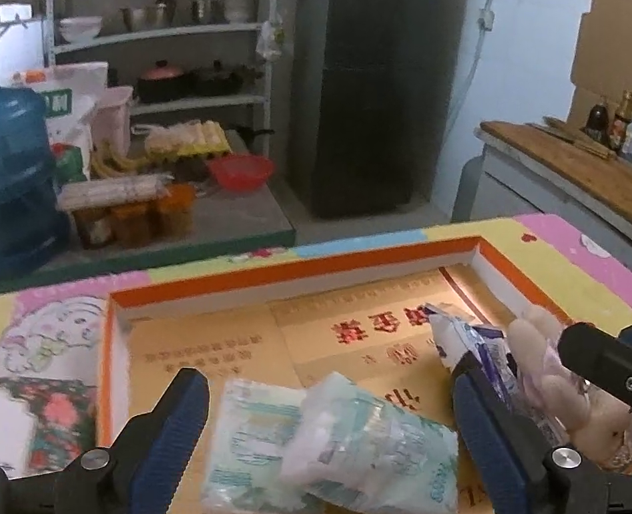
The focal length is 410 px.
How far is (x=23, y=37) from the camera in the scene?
1.052 meters

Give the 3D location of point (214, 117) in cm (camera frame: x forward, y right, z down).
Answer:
(186.8, -49.2, -66.9)

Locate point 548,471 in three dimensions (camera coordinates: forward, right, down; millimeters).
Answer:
(66, 47, 44)

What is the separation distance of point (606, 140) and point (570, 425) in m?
1.335

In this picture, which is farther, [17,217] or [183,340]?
[17,217]

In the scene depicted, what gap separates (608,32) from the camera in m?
1.012

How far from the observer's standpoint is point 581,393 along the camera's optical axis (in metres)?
0.179

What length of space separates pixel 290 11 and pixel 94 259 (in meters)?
1.678

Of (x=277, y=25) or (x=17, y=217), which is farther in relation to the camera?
(x=277, y=25)

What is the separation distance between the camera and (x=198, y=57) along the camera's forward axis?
1844 millimetres

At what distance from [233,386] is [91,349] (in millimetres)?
121

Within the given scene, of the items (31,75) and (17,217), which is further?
(31,75)

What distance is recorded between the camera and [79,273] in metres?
0.815

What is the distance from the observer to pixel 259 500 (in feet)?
0.498

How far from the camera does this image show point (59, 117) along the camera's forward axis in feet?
3.178

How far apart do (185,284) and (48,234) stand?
2.443 feet

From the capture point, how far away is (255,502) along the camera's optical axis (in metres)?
0.151
